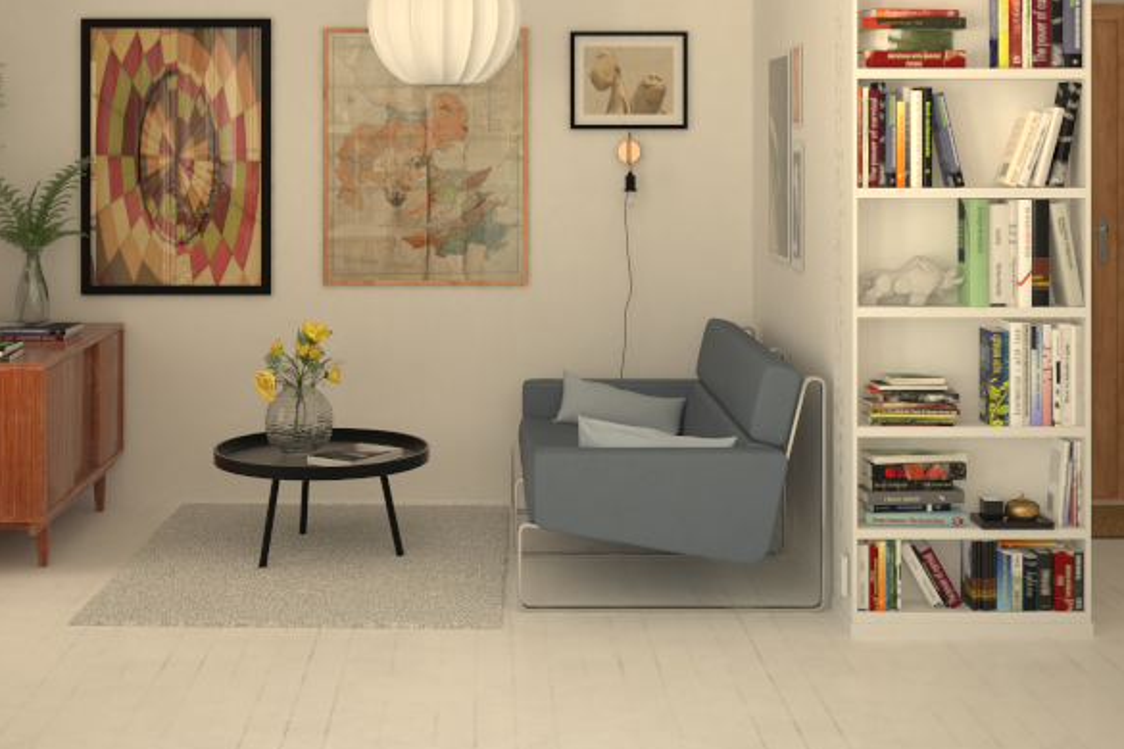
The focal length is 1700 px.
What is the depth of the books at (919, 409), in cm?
520.2
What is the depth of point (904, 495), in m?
5.163
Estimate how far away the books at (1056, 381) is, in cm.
518.1
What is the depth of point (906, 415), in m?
5.171
